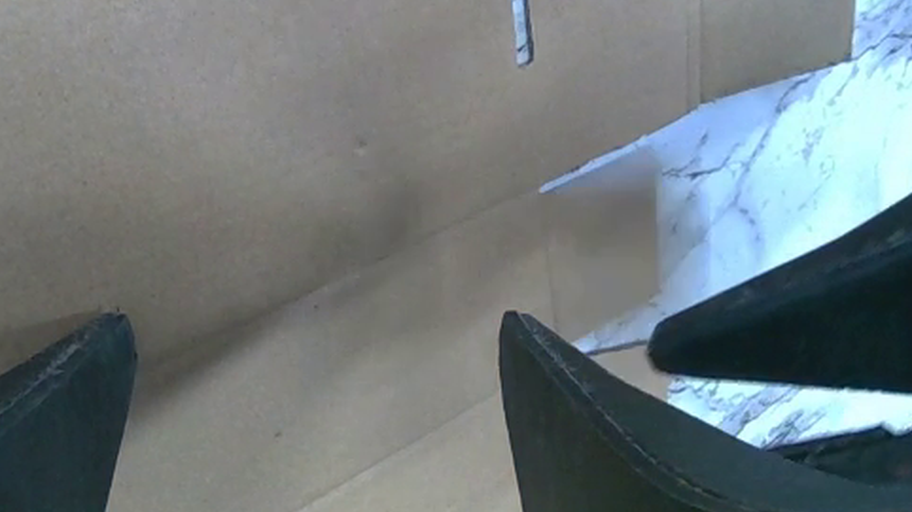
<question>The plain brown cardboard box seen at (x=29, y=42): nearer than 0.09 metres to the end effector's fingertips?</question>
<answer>yes</answer>
